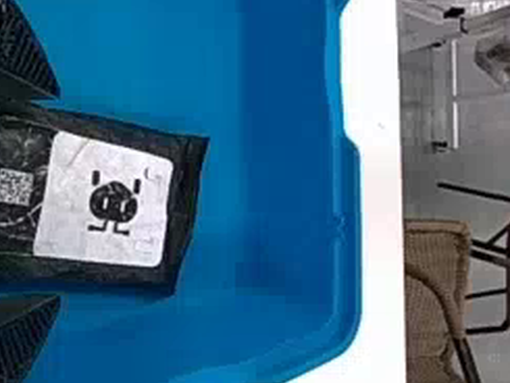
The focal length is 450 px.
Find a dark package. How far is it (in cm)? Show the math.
Pixel: (51, 192)
Opposite edges: (33, 279), (62, 113)
Apparent span = √((62 − 33)² + (279 − 113)²) = 169 px
Real span ≈ 7.3 cm
Depth = focal length × real span / apparent span = 450 × 7.3 / 169 = 19.4 cm
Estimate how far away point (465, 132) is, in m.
2.222
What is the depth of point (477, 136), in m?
2.312
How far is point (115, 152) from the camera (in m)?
0.214
